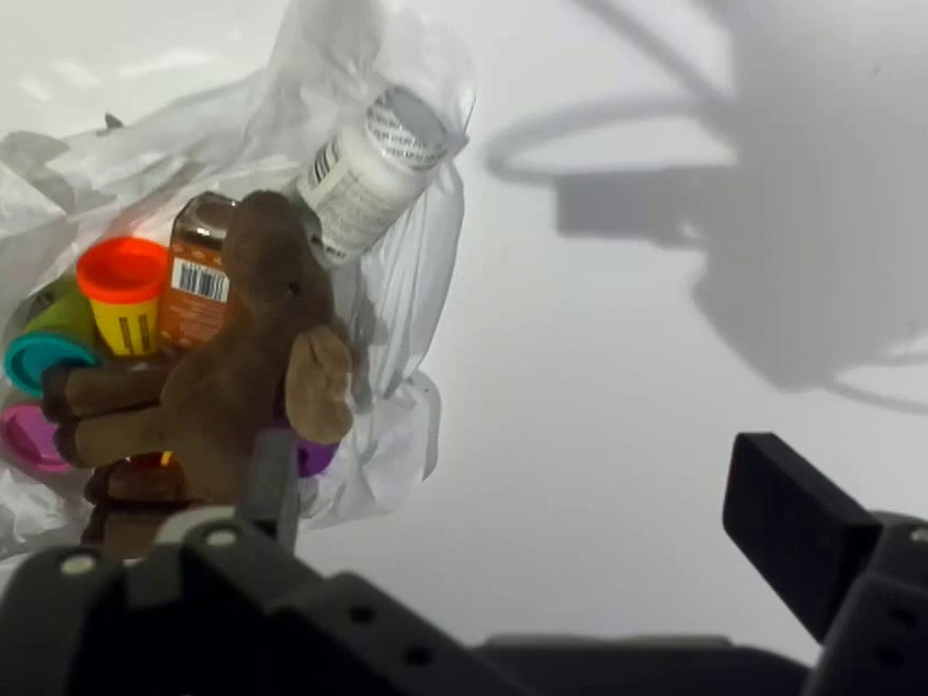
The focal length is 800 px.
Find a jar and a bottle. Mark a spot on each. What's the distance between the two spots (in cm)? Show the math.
Jar: pixel (195, 300), depth ~ 42.5 cm
Bottle: pixel (371, 178), depth ~ 38.0 cm
Difference in the image plane ~ 10.7 cm
Depth difference = 42.5 - 38.0 = 4.5 cm
Distance = sqrt(difference in the image plane**2 + depth difference**2) = sqrt(10.7**2 + 4.5**2) = 11.6 cm
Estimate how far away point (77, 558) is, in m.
0.106
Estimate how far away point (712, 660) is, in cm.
9.4
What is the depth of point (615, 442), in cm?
50.0
